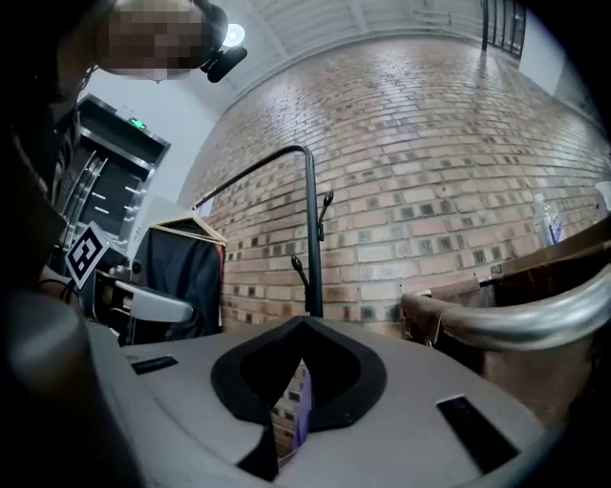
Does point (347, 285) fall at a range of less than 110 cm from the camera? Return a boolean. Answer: true
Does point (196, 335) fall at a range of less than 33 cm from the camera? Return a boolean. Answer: false
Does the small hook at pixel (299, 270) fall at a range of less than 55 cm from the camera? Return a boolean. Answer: true
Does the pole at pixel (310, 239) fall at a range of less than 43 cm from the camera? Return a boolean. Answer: true
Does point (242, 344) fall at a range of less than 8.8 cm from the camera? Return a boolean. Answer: true
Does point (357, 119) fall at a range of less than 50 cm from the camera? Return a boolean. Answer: false
